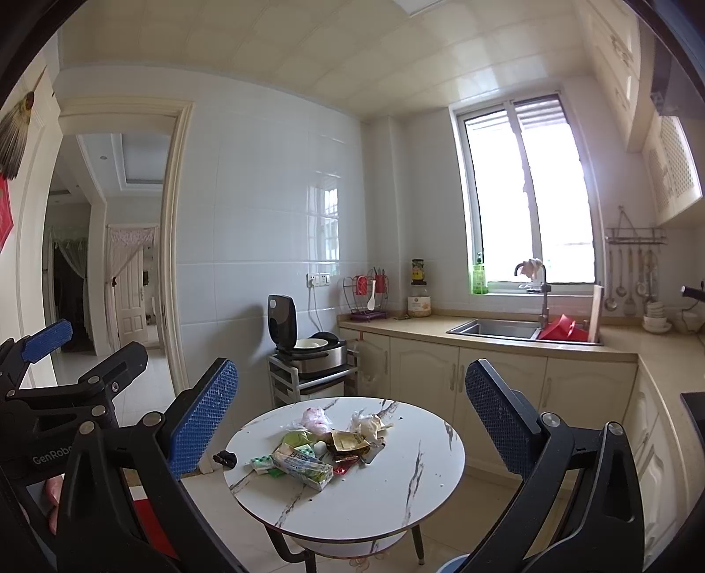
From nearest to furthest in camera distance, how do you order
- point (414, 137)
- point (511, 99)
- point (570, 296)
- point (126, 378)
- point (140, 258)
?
point (126, 378), point (570, 296), point (511, 99), point (414, 137), point (140, 258)

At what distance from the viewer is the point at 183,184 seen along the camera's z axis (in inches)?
41.41

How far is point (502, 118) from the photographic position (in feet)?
4.436

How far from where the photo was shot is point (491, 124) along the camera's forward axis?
142.0 cm

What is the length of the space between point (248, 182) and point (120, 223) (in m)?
3.272

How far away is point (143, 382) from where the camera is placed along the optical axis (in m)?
2.255

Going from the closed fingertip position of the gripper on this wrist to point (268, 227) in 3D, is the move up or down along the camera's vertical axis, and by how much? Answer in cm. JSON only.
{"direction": "up", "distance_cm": 33.1}

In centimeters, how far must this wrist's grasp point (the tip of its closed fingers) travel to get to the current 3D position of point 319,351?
114.2

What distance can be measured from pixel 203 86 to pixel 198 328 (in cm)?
129.9

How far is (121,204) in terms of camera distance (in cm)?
283.8

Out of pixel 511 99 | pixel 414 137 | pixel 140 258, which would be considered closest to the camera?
pixel 511 99

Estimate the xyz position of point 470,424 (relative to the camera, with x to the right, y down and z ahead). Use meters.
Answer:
(0.558, 0.649, 1.040)

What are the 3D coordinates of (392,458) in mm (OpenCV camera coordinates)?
(89, 362, 473)

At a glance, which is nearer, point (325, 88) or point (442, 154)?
point (325, 88)

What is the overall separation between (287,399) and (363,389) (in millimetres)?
428

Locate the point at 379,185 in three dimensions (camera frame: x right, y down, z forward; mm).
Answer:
(212, -688, 1810)

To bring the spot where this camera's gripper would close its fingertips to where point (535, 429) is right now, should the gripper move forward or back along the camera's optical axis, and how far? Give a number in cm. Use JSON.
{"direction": "back", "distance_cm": 6.7}

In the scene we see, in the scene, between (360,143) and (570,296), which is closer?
(570,296)

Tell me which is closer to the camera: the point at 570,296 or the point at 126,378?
the point at 126,378

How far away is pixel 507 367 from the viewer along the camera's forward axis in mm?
920

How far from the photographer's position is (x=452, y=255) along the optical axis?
1.633 metres

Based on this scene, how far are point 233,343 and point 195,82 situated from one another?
1.436 meters

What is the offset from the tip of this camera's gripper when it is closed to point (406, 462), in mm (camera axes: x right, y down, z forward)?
(114, 324, 324)

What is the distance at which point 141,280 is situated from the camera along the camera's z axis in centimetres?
330.4

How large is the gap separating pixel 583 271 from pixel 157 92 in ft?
8.151

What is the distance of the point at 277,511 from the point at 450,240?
1654 millimetres

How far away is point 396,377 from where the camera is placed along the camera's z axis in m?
1.345
